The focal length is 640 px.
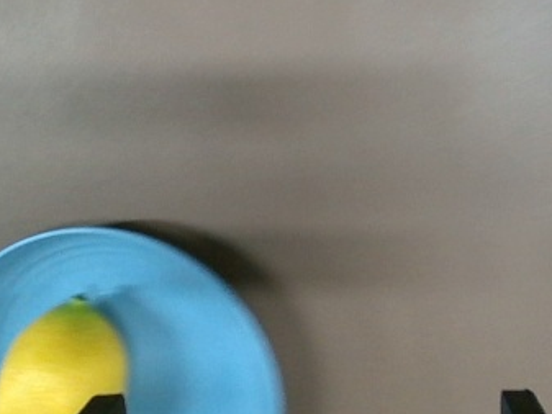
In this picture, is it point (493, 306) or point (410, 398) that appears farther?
point (410, 398)

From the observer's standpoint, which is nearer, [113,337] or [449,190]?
[449,190]

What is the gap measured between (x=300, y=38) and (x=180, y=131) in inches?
3.27

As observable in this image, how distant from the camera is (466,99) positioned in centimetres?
31.4

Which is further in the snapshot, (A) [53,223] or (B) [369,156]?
(A) [53,223]

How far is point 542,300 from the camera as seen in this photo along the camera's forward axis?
327mm

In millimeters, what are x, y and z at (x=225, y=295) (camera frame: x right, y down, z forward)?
(-26, 47, 348)

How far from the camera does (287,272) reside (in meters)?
0.357

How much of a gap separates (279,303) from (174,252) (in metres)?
0.065

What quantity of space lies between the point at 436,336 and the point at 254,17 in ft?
0.649

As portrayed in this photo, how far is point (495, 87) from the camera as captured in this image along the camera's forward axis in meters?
0.309

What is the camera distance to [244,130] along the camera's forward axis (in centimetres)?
34.4

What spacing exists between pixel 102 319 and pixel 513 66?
0.838ft

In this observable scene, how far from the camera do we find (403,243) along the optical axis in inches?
13.31

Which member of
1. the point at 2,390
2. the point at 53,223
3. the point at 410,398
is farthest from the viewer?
the point at 53,223

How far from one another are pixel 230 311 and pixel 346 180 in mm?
95

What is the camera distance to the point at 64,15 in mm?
353

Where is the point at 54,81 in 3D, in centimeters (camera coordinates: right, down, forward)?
(-12.1, -7.0, 36.3)

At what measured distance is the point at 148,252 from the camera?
1.173 feet

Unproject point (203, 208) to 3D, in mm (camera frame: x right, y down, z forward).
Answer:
(-39, 1, 359)

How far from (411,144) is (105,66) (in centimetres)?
17.1

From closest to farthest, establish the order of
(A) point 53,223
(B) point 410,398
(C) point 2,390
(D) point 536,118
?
1. (D) point 536,118
2. (C) point 2,390
3. (B) point 410,398
4. (A) point 53,223

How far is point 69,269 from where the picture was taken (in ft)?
1.221
